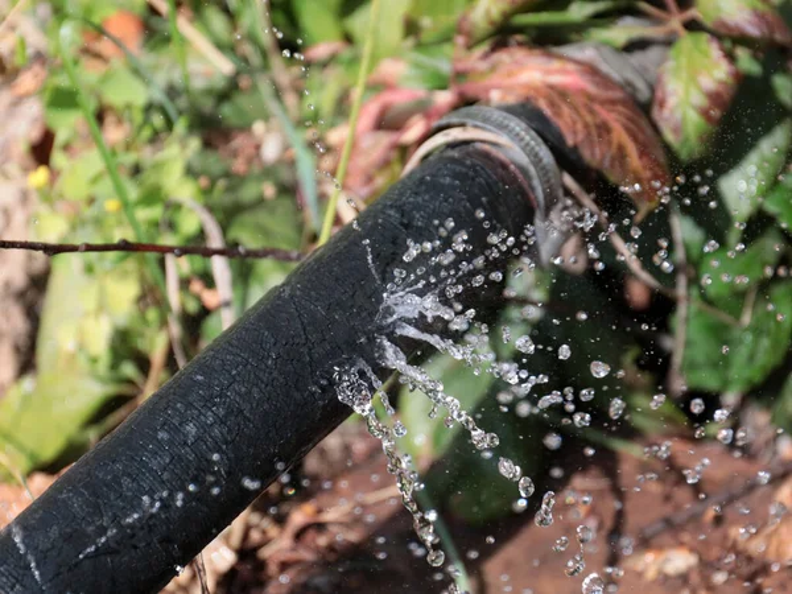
### Find the true width of the green plant stem at pixel (x=106, y=156). Tell me briefly.
roughly 0.1 inches

### How far is the metal hose clamp from where the picture was taken? Tell me briefly.
Around 14.0 inches.

### The green leaf at pixel (x=693, y=93) — how wide is it in reality? Tell me briefly.
About 0.8 inches across.

### Determine the physical width of the metal hose clamp. Tell me briefly.
roughly 1.6 inches

### From where this photo was taken, how far away is the green plant stem at pixel (x=106, y=156)? Answer in a sentence.
Its depth is about 15.3 inches.

